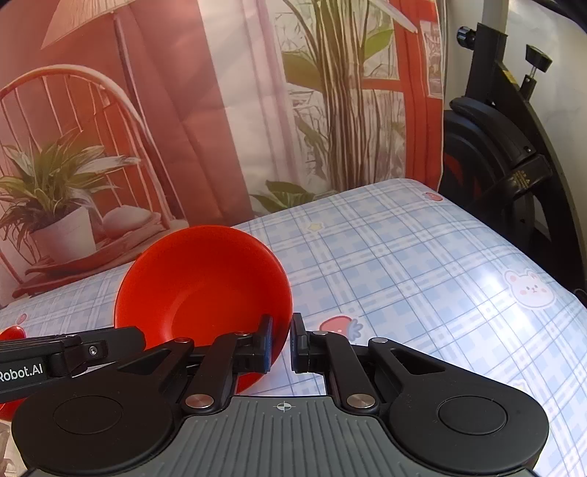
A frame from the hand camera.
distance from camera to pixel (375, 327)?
19.0 cm

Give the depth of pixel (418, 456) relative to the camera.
3.6 cm

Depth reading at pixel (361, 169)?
44.9 cm

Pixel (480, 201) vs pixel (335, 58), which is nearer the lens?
pixel (335, 58)

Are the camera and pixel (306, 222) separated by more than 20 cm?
yes

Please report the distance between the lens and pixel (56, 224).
34.8 cm

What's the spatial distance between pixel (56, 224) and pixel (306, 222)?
41.4 cm

